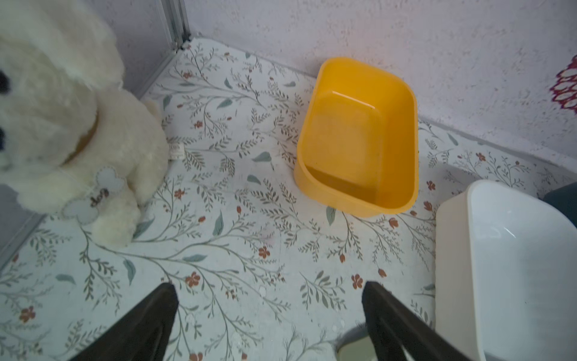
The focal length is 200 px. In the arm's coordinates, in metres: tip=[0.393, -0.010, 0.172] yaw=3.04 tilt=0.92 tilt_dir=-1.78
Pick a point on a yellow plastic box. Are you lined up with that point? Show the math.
Yellow plastic box: pixel (357, 149)
Going straight down, the gripper lands at: (256, 287)
Error right in the image ~ 0.166 m
Error up in the image ~ 0.196 m
Image right, in the arm's axes = (cos(yaw), sin(yaw)) = (cos(3.04), sin(3.04)) = (-0.995, 0.101)
Image up, in the arm's axes = (-sin(yaw), cos(yaw)) = (-0.101, -0.995)
Move = error right * image right + error up * image up = 0.166 * (-0.995, 0.101) + 0.196 * (-0.101, -0.995) = (-0.185, -0.178) m
Goal = tip + move = (0.393, -0.010) + (-0.185, -0.178) = (0.208, -0.188) m
Distance to move = sqrt((-0.185)**2 + (-0.178)**2) = 0.257 m
Lined up (within 0.02 m)? 0.257 >= 0.02, so no
